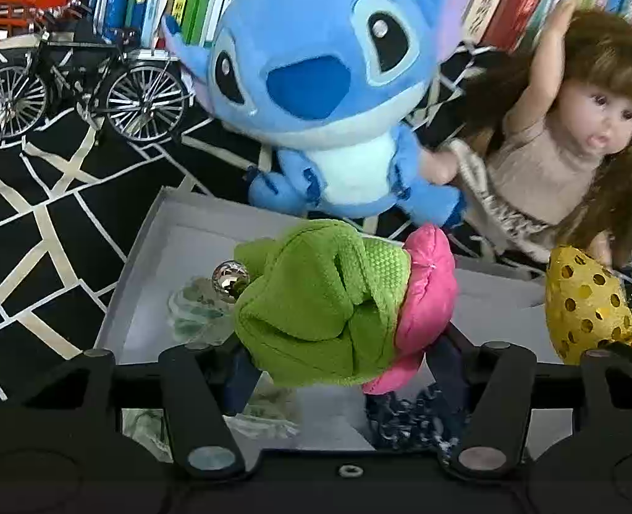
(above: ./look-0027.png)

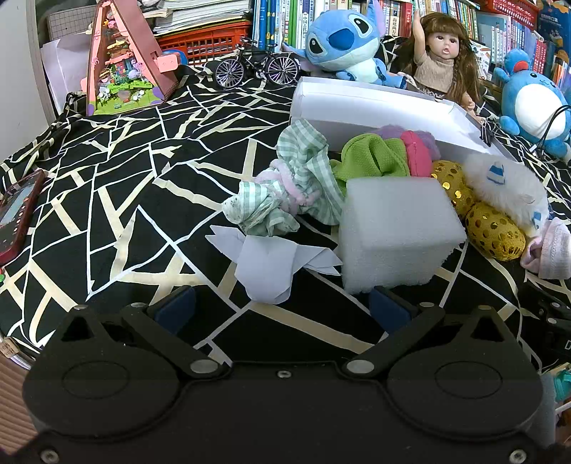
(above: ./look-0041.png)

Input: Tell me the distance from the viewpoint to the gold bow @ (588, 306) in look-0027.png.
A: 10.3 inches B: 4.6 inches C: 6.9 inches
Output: C
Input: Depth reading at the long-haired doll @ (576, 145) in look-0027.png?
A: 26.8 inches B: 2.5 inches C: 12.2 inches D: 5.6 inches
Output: C
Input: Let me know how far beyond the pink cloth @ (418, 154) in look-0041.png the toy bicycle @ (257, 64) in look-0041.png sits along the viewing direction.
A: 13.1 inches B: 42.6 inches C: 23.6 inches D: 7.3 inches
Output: A
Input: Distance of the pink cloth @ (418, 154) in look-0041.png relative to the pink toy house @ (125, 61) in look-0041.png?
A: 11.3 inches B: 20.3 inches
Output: B
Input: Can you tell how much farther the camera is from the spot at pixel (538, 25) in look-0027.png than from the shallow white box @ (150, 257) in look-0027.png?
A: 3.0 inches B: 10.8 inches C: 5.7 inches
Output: A
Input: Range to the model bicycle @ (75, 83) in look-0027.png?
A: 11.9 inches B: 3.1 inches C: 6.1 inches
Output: A
